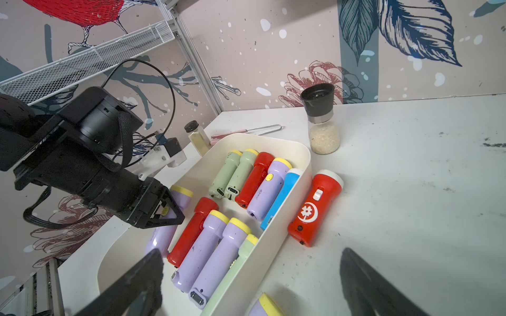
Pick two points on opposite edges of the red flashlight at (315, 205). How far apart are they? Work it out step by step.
Physical size ~ 11.7 cm
Opposite edges: (297, 240), (334, 172)
Size in pixels = sqrt((334 - 297)**2 + (240 - 172)**2) = 77 px
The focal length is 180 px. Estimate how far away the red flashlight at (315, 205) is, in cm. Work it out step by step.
Distance from the camera = focal length * physical size / size in pixels = 180 * 11.7 / 77 = 27.4 cm
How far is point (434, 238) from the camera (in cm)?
22.2
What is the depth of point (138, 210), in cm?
25.0
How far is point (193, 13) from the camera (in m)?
0.631
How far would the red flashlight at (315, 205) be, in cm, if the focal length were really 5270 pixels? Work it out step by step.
Distance from the camera = focal length * physical size / size in pixels = 5270 * 11.7 / 77 = 800.8 cm
